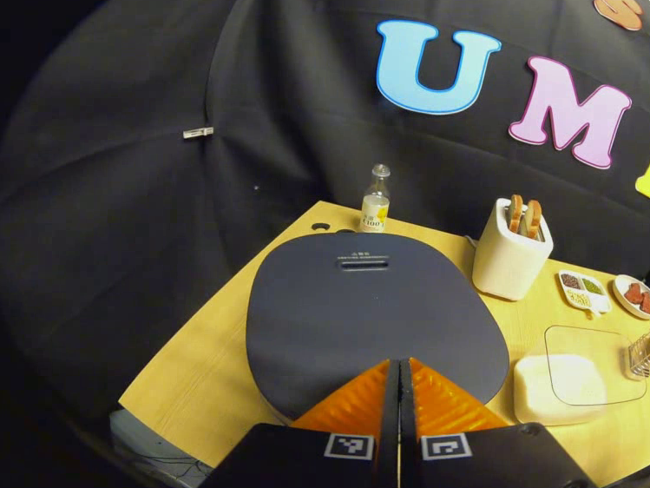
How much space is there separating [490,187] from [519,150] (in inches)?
5.84

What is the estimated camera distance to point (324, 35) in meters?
0.60

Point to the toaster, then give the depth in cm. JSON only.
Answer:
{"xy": [508, 261], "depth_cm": 43.3}

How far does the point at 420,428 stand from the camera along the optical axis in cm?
7.9

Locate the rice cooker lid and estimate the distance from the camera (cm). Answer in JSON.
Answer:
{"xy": [372, 308], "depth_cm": 23.6}

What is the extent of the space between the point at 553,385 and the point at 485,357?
0.26 m

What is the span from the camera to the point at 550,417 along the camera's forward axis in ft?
0.66

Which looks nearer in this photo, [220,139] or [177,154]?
[177,154]

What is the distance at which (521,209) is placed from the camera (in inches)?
16.92

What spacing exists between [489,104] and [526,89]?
0.12 meters

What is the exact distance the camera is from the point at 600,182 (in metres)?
0.47

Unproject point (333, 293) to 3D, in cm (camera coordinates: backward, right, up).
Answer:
(-25.2, 0.7, -5.2)

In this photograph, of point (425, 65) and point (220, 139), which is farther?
point (220, 139)

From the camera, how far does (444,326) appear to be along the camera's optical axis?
21.6cm

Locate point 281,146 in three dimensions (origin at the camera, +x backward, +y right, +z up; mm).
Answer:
(-834, -154, 346)

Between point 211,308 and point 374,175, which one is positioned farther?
point 374,175

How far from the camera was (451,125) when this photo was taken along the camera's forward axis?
606 millimetres

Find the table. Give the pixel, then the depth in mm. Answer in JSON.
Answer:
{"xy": [207, 368], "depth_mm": 339}

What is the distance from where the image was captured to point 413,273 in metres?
0.27

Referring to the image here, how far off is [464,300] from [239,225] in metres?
0.89
